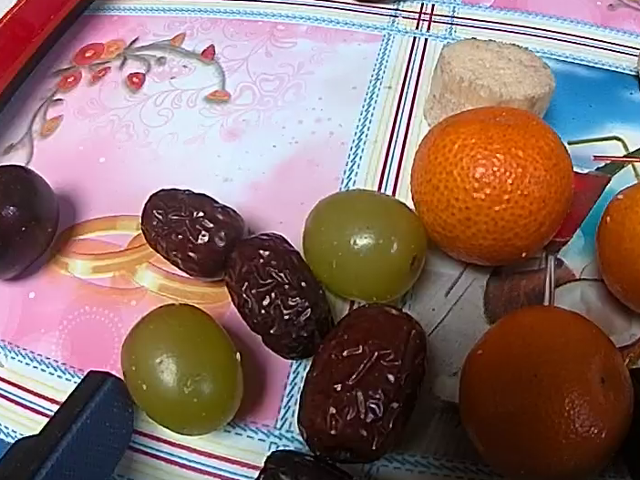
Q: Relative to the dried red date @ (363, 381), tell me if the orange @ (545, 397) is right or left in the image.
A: Right
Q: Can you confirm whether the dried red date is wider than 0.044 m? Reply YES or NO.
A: NO
